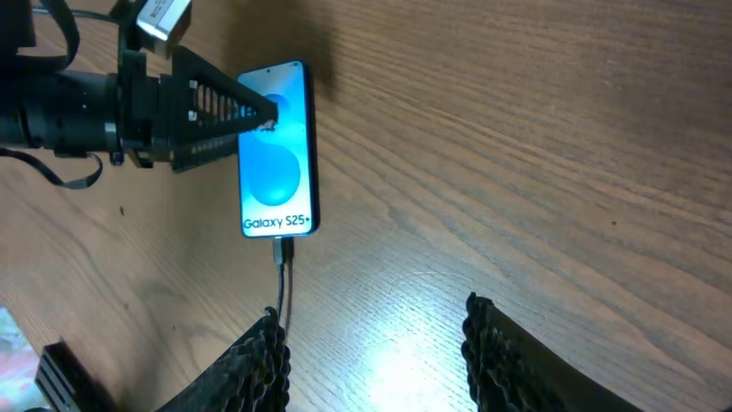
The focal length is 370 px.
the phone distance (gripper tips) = 266 millimetres
